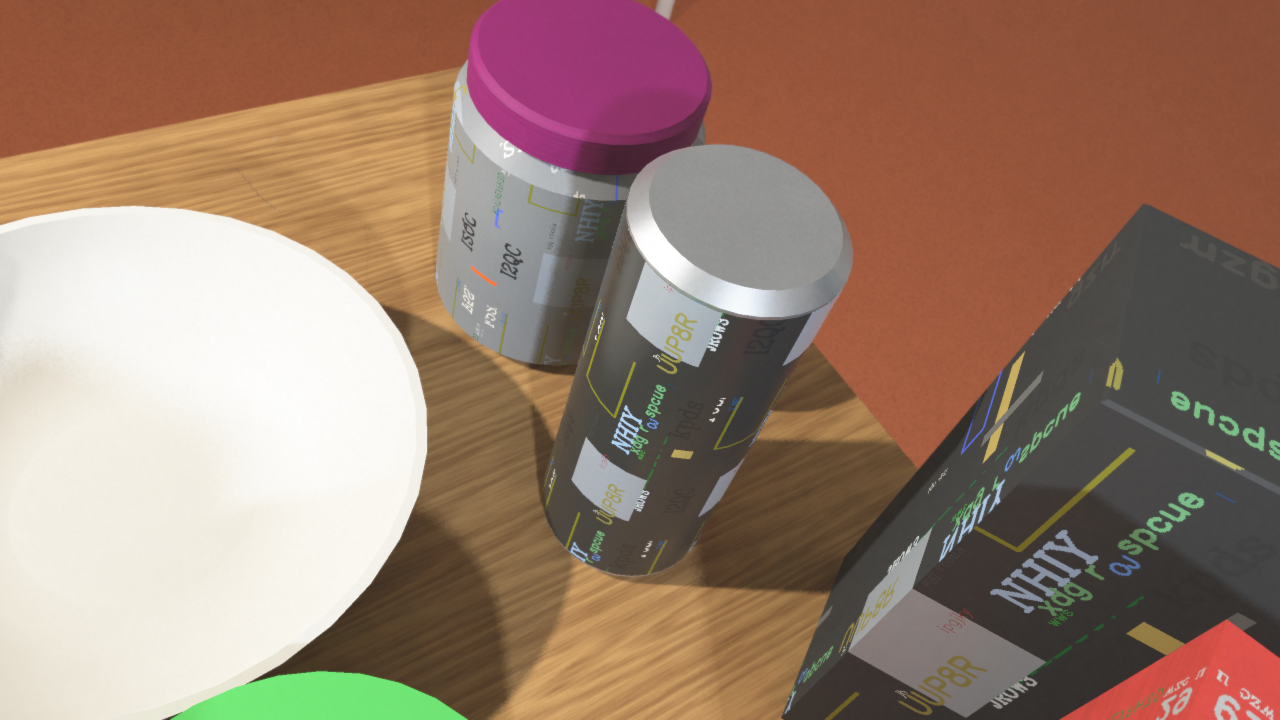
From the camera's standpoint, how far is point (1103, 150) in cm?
190.0

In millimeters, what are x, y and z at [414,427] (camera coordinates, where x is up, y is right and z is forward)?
(-19, -62, 281)

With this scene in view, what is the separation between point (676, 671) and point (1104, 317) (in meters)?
0.165

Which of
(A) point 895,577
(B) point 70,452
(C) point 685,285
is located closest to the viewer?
(C) point 685,285

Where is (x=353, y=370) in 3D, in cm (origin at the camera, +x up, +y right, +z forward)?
(-0.3, -8.7, 30.8)

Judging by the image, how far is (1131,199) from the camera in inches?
71.82

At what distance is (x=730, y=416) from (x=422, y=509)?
0.383 feet

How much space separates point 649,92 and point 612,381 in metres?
0.093

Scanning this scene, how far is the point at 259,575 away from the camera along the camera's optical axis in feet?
0.931

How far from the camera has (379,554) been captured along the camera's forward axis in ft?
0.839

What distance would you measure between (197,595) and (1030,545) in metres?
0.214

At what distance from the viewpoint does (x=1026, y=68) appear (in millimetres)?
2016

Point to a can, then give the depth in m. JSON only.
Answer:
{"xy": [688, 350], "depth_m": 0.224}

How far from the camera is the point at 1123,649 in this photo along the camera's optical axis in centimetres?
21.0

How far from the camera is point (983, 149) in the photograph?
1.814m

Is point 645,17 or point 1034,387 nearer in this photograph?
point 1034,387

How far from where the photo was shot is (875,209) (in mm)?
1644

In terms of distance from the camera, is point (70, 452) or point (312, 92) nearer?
point (70, 452)
